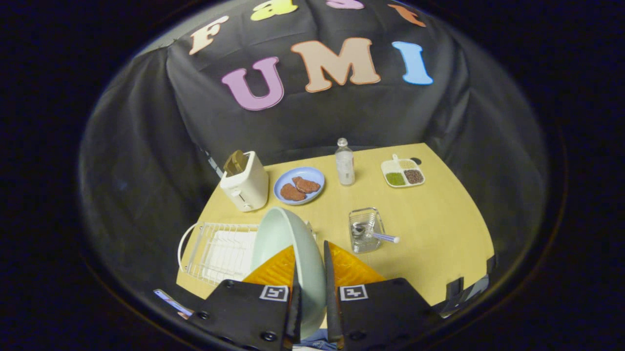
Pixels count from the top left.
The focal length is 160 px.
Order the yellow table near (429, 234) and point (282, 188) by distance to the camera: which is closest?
The yellow table near (429, 234).
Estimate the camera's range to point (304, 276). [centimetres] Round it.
8 cm.
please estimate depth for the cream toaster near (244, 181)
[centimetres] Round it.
48 cm.
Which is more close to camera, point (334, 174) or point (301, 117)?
Point (334, 174).
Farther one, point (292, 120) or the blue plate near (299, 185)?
Point (292, 120).
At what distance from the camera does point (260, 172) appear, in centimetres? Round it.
60 cm.
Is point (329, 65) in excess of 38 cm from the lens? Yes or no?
Yes.
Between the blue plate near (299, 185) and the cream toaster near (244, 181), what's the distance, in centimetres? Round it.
21 cm.
